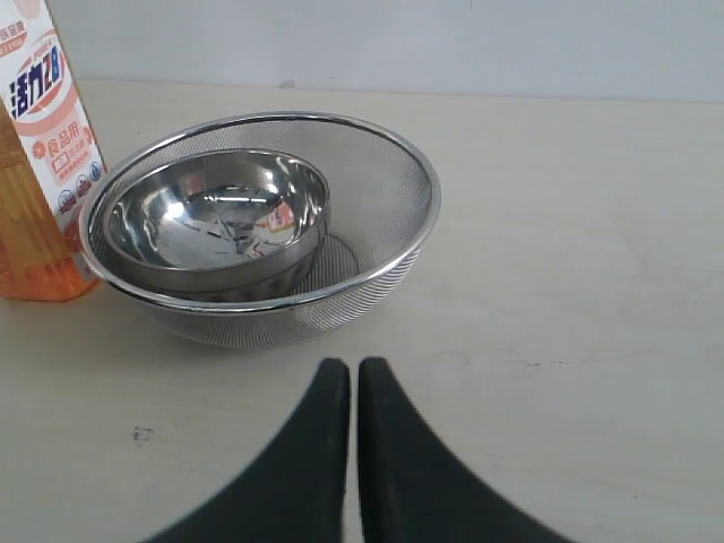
What depth would a depth sensor at the camera report for the spot at pixel (x=371, y=137)?
(a) 116.3 centimetres (b) 57.7 centimetres (c) 81.9 centimetres (d) 40.7 centimetres
d
how far away is the spot at pixel (x=654, y=83) from the camera in this shot
(a) 39.0 centimetres (b) 24.4 centimetres (c) 62.2 centimetres (d) 15.3 centimetres
c
Under 20 centimetres from the camera, the spot at pixel (x=568, y=416)?
(a) Yes (b) No
b
From this vantage point, how far off is the spot at pixel (x=666, y=205)?
(a) 86.4 centimetres (b) 46.4 centimetres (c) 24.9 centimetres
b
